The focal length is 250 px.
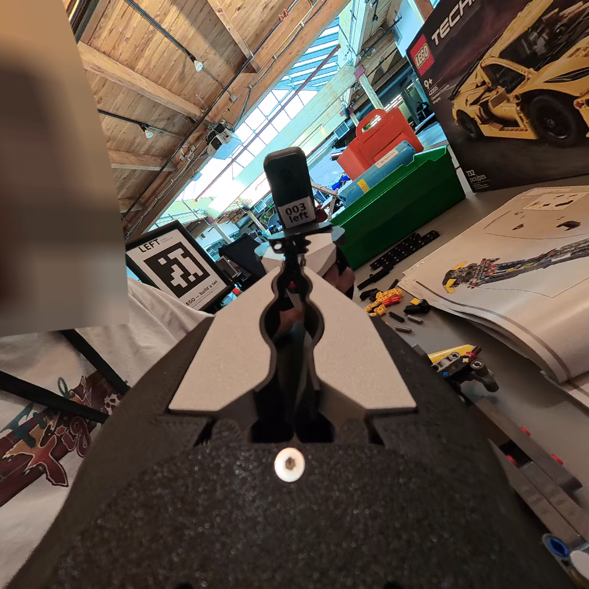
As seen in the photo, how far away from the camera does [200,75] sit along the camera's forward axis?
12.748ft

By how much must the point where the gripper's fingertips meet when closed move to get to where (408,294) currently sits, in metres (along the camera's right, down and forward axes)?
(0.157, 0.015, 0.187)

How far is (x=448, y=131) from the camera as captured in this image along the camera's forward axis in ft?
1.351

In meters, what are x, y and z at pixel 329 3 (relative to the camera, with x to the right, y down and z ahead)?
(0.563, -4.619, 3.927)

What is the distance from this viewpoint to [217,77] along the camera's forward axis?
13.621ft

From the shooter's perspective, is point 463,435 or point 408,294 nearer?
point 463,435

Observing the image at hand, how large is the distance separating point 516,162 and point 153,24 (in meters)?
4.107

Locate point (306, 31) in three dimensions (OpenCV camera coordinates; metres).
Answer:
(0.190, -4.350, 4.087)

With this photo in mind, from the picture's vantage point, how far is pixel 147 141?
4252 mm

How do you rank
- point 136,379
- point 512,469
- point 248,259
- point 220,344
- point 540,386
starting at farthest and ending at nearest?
point 248,259 > point 136,379 > point 540,386 > point 512,469 > point 220,344

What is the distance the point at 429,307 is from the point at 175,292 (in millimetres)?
726

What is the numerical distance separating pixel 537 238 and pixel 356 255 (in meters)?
0.308

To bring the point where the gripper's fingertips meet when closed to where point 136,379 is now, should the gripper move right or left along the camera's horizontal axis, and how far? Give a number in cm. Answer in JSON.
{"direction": "left", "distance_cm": 21.0}

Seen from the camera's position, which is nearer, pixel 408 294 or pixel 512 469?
pixel 512 469

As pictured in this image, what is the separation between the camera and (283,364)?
0.373 m

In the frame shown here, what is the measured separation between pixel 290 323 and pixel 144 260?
56.3 cm

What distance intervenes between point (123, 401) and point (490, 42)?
0.470m

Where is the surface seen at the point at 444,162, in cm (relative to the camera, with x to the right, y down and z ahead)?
(26.7, -23.5, 43.9)

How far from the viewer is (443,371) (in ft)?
0.563

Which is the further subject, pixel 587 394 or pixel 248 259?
pixel 248 259

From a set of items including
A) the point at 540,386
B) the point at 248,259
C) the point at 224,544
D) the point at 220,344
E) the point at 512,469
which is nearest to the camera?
the point at 224,544

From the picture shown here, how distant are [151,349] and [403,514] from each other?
39.7cm

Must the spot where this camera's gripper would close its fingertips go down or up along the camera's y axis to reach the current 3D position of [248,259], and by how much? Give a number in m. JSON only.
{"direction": "up", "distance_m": 0.206}

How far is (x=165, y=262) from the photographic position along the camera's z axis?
79.3cm

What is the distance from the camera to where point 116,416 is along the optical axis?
62mm

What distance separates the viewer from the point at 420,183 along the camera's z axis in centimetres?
45.8

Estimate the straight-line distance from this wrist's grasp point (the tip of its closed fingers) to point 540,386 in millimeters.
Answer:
172
